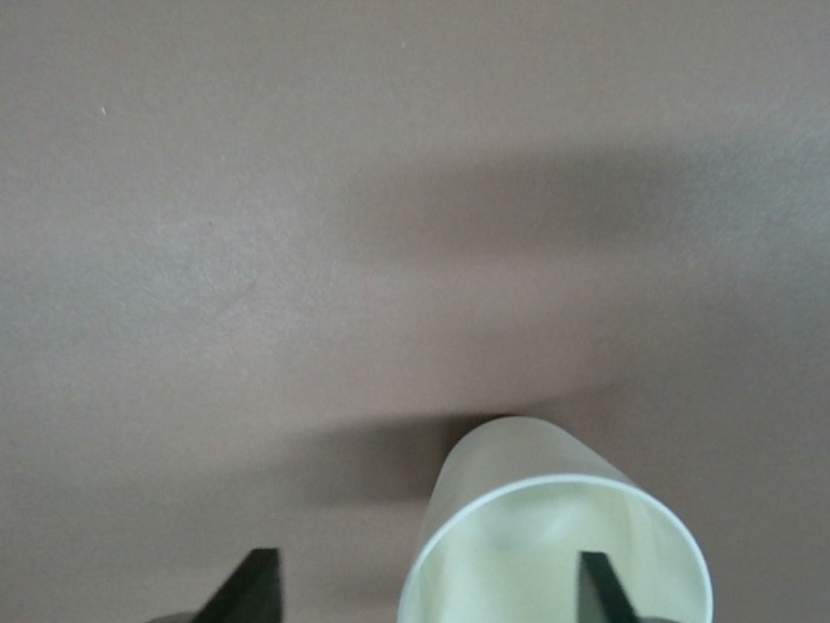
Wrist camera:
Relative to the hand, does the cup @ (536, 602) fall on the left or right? Right.
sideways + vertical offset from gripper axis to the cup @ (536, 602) Right: 3.4 cm, then down: 2.0 cm.
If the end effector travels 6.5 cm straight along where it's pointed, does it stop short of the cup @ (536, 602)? No.
